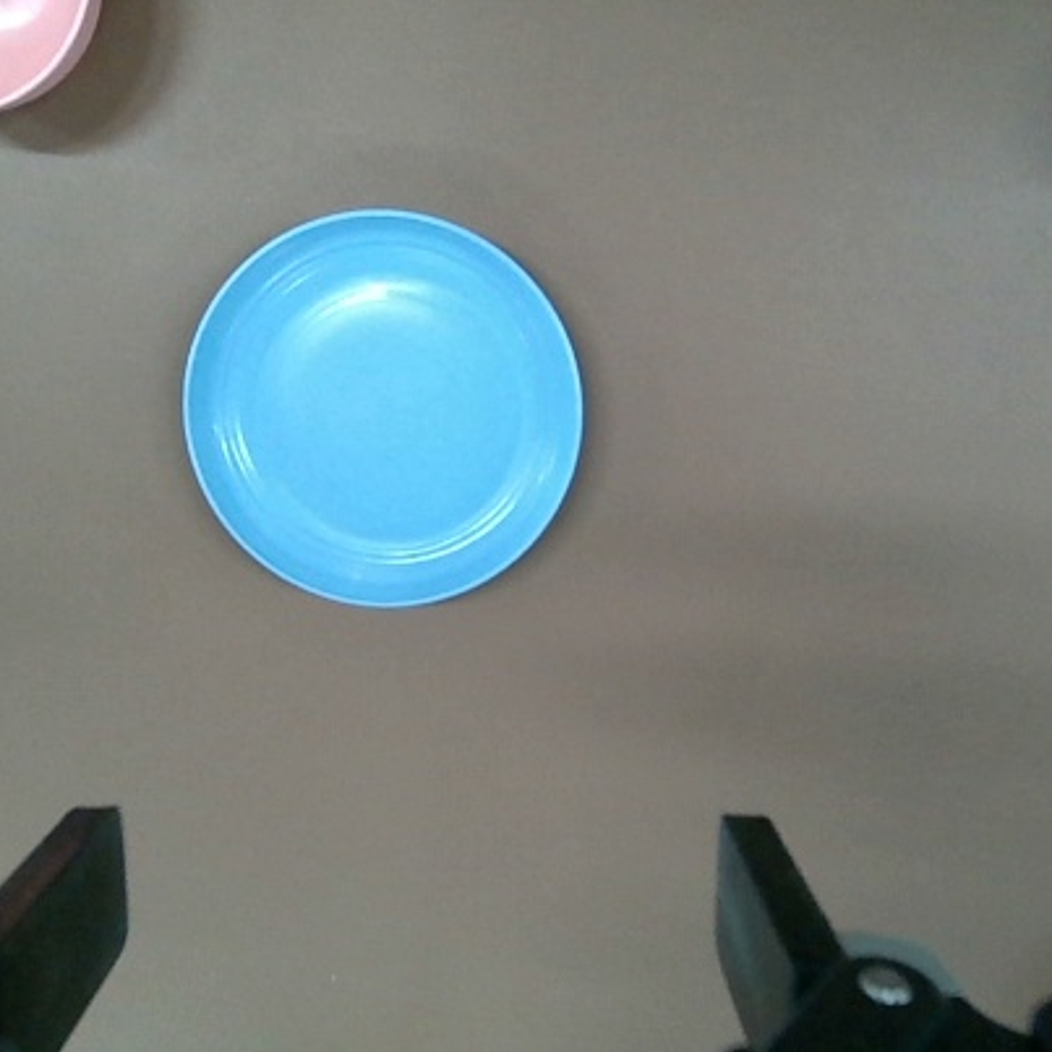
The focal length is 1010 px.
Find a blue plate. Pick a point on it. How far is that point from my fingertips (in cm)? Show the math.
Where the fingertips would meet: at (430, 839), depth ≈ 16.4 cm
Blue plate: at (382, 395), depth ≈ 52.1 cm
Ahead = object depth − fingertip depth = 52.1 − 16.4 = 35.7 cm
Right of the fingertips ≈ -4.8 cm
Down from the fingertips ≈ -9.9 cm
Total distance = √(ahead² + right² + down²) = √(35.7² + (-4.8)² + (-9.9)²) = 37.4 cm
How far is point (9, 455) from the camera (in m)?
0.534
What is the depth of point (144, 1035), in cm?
59.8
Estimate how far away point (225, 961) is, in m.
0.587
